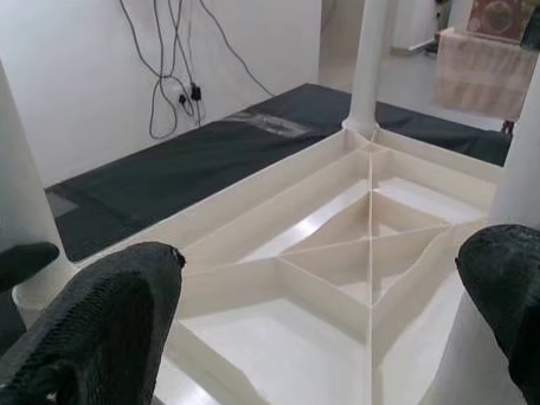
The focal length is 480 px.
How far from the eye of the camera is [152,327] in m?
0.08

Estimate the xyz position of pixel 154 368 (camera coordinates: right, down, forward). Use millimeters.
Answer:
(-20, 29, 85)

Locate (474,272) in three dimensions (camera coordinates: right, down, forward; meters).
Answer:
(0.041, 0.014, 0.094)

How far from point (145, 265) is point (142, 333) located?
0.01 meters

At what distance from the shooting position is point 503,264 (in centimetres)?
8.2

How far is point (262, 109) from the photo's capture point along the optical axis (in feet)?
3.08

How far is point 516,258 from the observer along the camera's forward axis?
3.12 inches

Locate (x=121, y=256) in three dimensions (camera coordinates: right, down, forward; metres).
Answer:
(-0.026, 0.009, 0.086)

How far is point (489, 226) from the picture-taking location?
10.2 cm

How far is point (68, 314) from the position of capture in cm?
7.1

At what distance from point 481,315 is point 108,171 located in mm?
679

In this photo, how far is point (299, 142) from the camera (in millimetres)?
803

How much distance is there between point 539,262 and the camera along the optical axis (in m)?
0.07

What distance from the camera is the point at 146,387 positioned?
0.268ft
